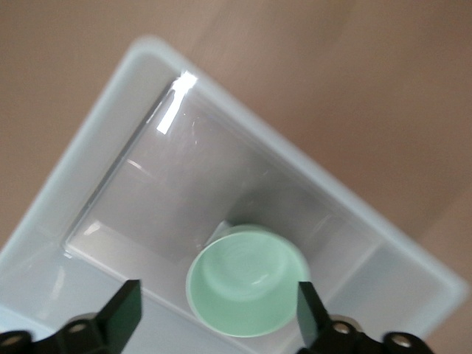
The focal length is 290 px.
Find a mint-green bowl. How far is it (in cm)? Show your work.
Position in the image: (246, 281)
Opposite edges: (225, 334), (268, 230)
Span in pixels = √((268 − 225)² + (334 − 230)²) = 113 px
True span ≈ 12.0 cm
Distance = focal length × true span / span in pixels = 290 × 12.0 / 113 = 30.8 cm
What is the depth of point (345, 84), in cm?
28.7
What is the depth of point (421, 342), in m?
0.10
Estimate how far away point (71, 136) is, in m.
0.28
